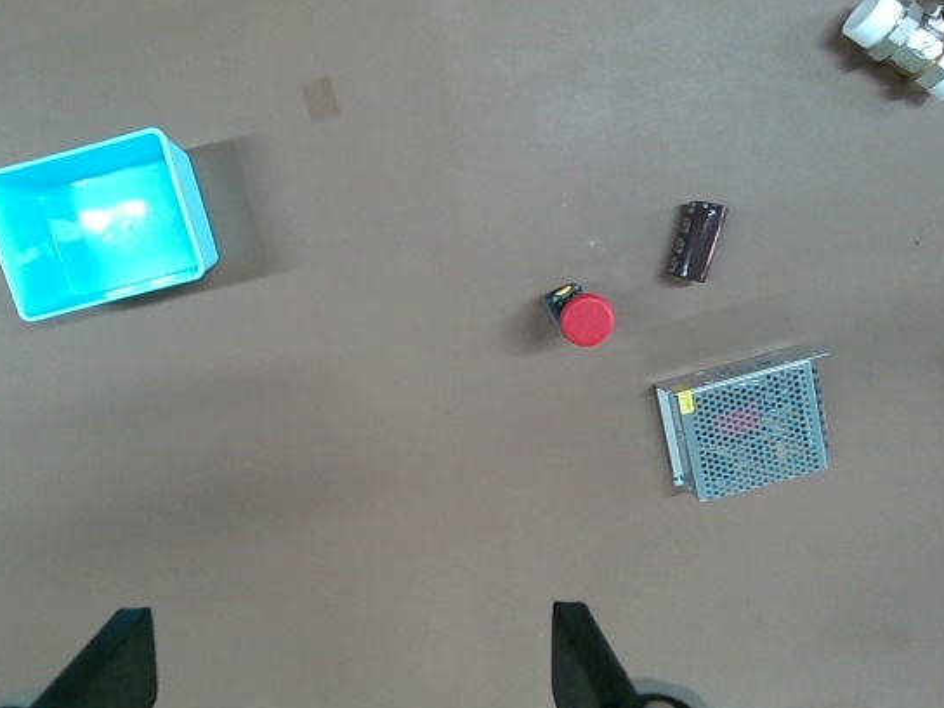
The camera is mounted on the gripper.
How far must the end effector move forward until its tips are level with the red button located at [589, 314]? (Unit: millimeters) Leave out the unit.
332
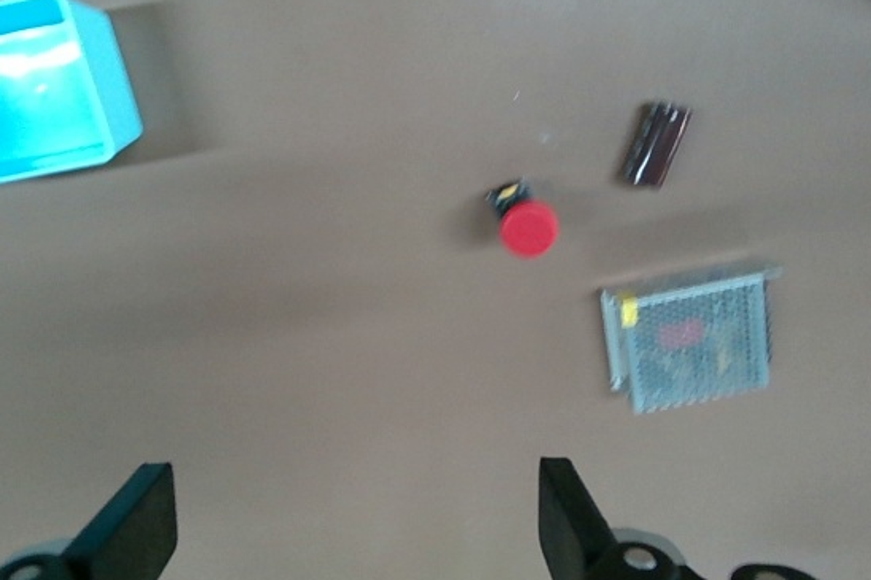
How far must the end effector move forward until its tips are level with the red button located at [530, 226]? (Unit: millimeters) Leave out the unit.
256
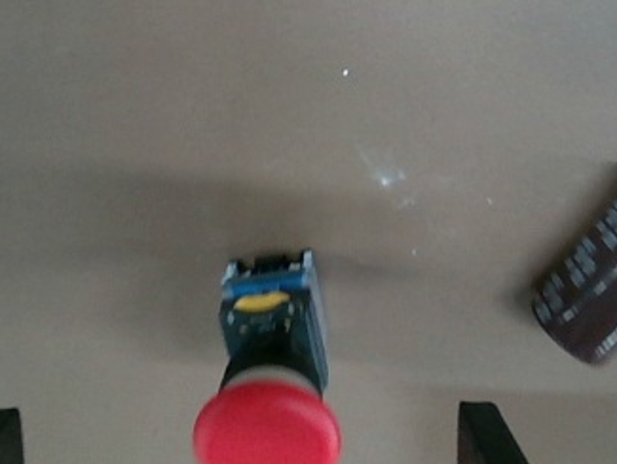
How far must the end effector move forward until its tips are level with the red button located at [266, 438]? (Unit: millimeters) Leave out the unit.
23
